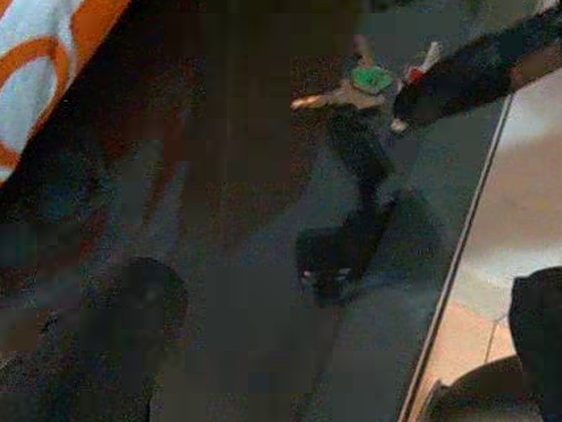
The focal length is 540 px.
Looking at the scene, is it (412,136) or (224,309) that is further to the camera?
(412,136)

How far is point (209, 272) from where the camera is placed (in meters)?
0.23

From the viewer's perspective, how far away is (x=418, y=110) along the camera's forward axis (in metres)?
0.23

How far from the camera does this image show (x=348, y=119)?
285 mm

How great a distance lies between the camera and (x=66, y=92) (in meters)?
0.27

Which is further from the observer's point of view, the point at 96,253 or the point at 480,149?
the point at 480,149

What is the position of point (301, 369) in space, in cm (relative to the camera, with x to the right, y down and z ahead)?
(0.9, 6.6, 21.9)

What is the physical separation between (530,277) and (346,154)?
0.18m

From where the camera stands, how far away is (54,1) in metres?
0.21

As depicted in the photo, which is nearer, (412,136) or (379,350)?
(379,350)

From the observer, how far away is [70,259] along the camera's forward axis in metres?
0.23

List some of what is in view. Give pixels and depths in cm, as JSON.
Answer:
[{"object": "keys", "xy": [362, 83], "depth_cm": 29.9}]

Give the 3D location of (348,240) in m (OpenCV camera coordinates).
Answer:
(0.032, 0.014, 0.252)

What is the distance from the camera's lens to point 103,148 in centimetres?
25.6

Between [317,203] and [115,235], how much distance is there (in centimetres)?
9.3

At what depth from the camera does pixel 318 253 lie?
0.808 ft

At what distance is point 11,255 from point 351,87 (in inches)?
7.35
